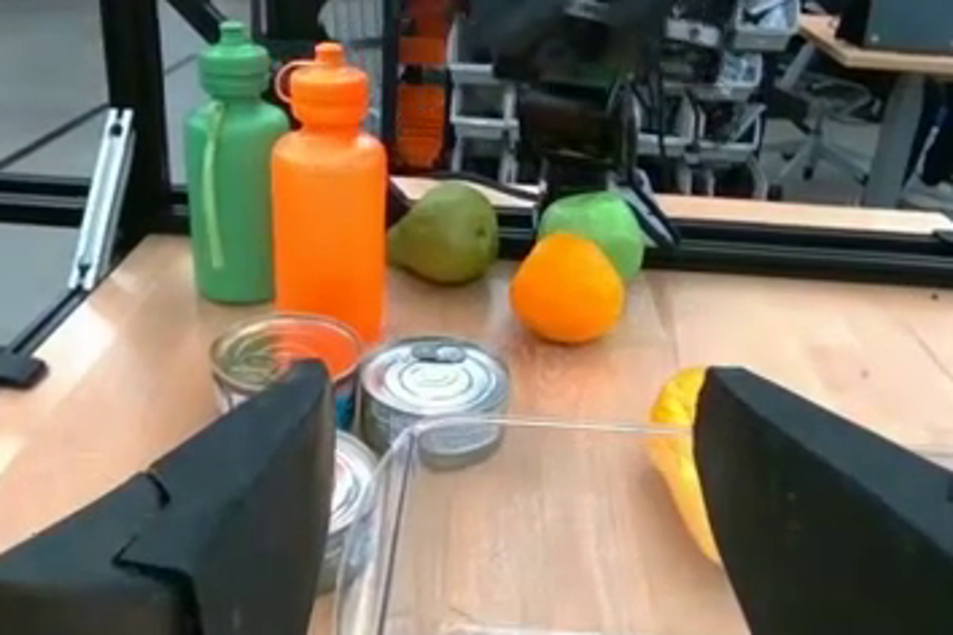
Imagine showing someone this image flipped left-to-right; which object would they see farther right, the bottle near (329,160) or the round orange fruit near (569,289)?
the bottle
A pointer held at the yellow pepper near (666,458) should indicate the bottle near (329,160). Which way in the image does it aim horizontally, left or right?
left
